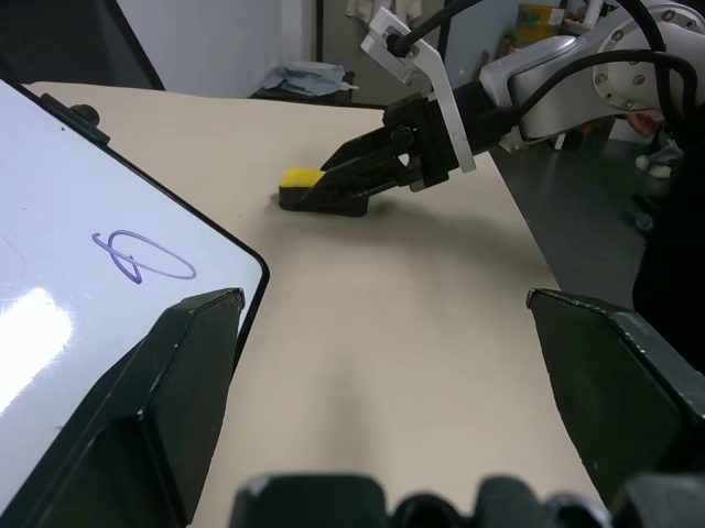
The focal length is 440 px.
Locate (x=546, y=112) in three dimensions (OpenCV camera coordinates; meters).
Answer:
(0.126, -0.100, 0.279)

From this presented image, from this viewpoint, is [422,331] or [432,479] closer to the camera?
[432,479]

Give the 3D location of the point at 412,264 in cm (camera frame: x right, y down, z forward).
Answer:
(3.9, -0.1, 28.3)

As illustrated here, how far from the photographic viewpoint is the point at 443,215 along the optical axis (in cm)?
33.9

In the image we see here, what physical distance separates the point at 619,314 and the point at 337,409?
13.6 cm

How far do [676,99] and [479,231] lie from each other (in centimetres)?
13.9

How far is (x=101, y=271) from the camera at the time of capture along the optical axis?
0.492 ft

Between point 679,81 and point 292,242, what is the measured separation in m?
0.248

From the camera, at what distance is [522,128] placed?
290 millimetres

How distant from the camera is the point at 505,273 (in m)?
0.283

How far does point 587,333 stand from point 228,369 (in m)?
0.072

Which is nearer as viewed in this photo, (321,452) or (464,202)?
(321,452)

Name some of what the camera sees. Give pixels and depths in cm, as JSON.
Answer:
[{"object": "eraser", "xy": [303, 183], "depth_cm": 32.8}]

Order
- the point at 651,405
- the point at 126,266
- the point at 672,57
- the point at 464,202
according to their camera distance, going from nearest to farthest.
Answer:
the point at 651,405 < the point at 126,266 < the point at 672,57 < the point at 464,202

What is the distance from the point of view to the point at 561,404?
0.087 meters

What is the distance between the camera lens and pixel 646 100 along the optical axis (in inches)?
10.00

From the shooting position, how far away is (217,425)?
0.083 meters

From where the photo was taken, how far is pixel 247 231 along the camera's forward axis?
0.307 m
